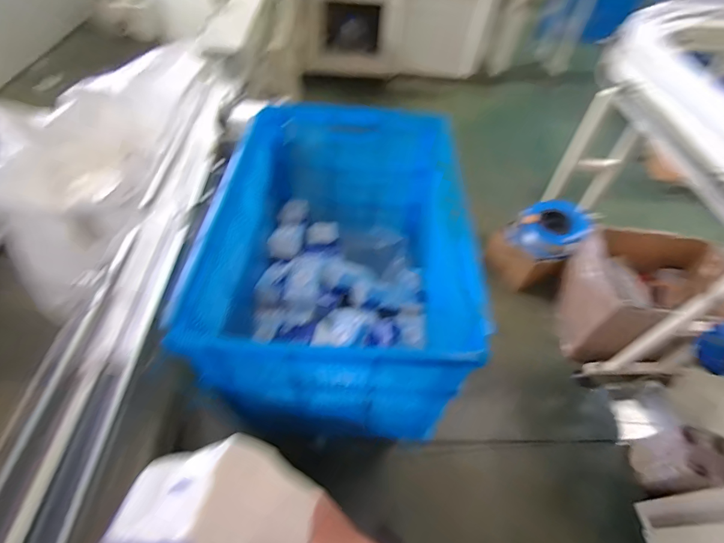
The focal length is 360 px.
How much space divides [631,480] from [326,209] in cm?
170.3

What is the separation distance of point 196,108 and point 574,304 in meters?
1.90

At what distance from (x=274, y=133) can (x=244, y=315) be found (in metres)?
0.58

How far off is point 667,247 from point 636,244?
14.1cm

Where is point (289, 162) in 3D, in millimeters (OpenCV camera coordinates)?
(-247, -371, 1239)

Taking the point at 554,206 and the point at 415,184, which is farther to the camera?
the point at 554,206

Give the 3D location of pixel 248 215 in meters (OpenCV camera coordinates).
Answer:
(-0.310, -0.152, 0.996)

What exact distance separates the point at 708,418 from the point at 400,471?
1439 mm

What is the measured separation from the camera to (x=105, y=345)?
804 millimetres

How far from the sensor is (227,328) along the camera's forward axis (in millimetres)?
1066

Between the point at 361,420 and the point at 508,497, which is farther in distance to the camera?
the point at 508,497

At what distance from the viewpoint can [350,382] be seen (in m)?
0.75

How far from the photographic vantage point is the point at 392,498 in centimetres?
147.6

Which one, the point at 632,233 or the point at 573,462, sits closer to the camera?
the point at 573,462

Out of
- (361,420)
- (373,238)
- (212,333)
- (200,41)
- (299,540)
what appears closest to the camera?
(299,540)

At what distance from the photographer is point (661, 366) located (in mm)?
1670

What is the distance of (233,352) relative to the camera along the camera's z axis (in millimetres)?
730

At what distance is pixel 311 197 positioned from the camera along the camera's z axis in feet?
4.37

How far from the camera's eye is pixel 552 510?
150.3 centimetres

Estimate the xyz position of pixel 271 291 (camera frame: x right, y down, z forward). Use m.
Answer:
(-0.286, 0.063, 1.143)

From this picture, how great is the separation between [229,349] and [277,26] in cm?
191.4

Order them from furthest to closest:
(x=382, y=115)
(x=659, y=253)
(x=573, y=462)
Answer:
1. (x=659, y=253)
2. (x=573, y=462)
3. (x=382, y=115)

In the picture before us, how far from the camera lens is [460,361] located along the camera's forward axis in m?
0.64
